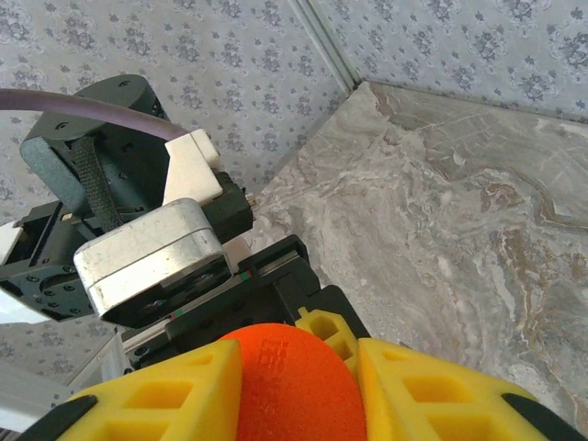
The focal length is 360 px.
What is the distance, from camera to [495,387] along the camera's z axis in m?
0.065

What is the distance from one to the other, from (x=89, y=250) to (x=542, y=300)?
1.425 feet

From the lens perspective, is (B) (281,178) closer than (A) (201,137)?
No

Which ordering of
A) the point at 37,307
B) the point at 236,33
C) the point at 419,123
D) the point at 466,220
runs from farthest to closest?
the point at 236,33 → the point at 419,123 → the point at 466,220 → the point at 37,307

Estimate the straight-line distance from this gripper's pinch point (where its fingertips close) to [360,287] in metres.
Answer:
0.440

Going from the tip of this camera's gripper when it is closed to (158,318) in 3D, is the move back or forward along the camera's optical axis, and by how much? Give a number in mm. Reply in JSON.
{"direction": "forward", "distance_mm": 42}

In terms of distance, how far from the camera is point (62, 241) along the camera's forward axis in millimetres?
203

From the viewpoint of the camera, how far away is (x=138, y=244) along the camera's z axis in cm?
10.8

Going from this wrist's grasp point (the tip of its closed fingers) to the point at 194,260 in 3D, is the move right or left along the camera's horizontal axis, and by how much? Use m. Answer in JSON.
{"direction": "left", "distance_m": 0.031}

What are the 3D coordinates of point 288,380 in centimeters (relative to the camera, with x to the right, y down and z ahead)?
(-0.2, 3.9, 8.7)

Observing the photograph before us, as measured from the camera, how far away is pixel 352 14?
665 mm

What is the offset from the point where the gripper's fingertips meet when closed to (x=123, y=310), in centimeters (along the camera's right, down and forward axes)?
(-5.4, -0.8, 1.6)

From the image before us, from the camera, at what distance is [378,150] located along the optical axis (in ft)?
2.145

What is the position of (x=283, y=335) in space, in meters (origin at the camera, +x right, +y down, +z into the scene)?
(-0.003, 0.031, 0.096)

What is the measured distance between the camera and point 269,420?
0.270 feet

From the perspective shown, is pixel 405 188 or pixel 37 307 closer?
pixel 37 307

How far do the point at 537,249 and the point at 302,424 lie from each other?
1.420 feet

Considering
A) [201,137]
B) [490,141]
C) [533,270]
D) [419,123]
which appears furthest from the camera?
[419,123]

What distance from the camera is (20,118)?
1.913ft

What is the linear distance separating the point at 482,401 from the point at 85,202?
0.646ft

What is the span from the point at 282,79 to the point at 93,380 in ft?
2.534

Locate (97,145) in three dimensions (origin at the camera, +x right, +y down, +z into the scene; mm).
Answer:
(-93, -35, 167)

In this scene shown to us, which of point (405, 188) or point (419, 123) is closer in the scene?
point (405, 188)

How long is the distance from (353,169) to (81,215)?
52.7 cm

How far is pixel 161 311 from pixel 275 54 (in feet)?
2.392

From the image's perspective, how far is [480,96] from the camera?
58.5 cm

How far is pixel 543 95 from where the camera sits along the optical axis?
492 millimetres
